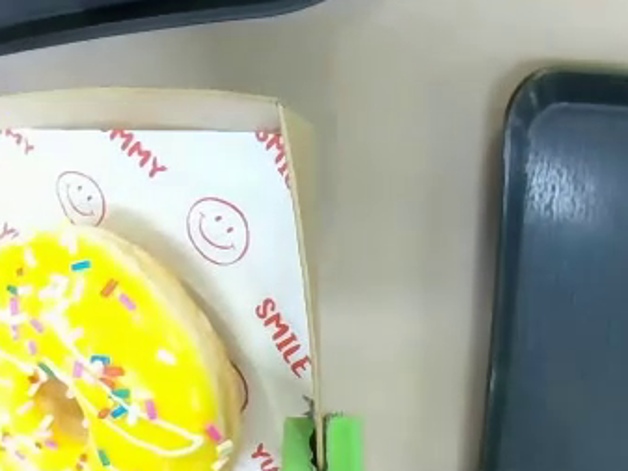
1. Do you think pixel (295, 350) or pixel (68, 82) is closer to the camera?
Pixel (295, 350).
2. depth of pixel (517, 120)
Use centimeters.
Approx. 33.8 centimeters.
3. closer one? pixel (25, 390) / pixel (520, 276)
Pixel (25, 390).
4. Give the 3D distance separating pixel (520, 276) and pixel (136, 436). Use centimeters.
Approx. 27.7 centimeters.
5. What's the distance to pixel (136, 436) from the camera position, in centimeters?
Approx. 15.3 centimeters.
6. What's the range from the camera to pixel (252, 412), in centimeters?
Approx. 16.0 centimeters.
